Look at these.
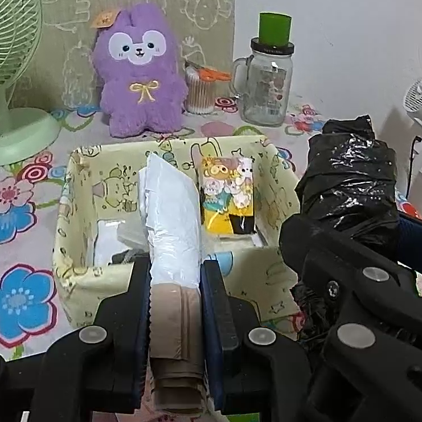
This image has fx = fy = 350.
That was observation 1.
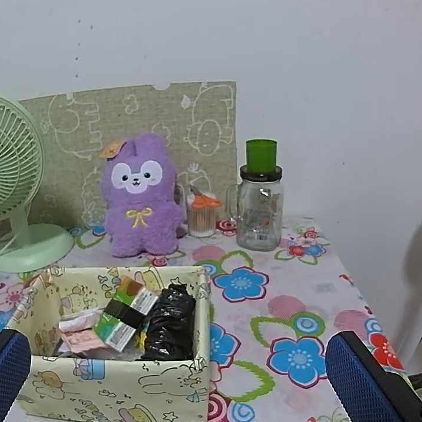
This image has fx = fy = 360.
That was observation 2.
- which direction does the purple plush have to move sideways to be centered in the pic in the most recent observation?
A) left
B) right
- B
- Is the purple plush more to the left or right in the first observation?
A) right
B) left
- B
